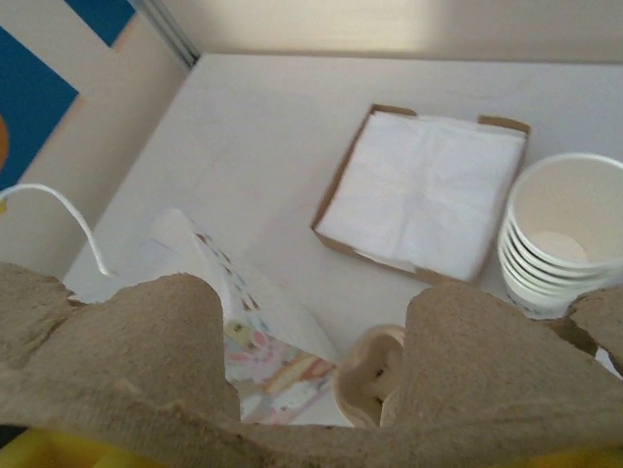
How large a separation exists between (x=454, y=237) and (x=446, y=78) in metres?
0.287

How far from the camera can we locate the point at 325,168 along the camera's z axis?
0.594 m

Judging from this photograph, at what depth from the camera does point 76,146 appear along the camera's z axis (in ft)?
2.349

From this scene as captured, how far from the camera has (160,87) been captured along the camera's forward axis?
2.771 ft

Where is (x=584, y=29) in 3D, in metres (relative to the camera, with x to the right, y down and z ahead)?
(0.353, -0.264, 0.496)

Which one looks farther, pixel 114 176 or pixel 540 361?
pixel 114 176

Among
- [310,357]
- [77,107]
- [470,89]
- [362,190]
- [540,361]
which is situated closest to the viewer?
[540,361]

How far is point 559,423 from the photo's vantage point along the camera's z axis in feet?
0.199

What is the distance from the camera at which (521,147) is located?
0.457 metres

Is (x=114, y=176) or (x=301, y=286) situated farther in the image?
(x=114, y=176)

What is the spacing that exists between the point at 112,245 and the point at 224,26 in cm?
47.7

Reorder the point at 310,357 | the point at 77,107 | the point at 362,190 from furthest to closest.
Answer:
the point at 77,107
the point at 362,190
the point at 310,357

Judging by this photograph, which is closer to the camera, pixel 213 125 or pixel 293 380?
pixel 293 380

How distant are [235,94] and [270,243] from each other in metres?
0.344

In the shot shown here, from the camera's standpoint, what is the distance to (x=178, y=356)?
73 millimetres

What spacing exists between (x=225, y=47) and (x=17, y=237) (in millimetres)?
542

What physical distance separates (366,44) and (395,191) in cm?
32.1

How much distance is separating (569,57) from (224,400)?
0.654 m

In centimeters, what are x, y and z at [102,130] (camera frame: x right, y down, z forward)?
(-41.3, -20.5, 75.2)

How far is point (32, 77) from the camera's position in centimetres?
62.8

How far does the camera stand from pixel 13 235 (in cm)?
65.5

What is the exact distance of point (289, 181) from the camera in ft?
1.994

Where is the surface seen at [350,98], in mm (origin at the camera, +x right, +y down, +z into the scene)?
(64, -223, 636)
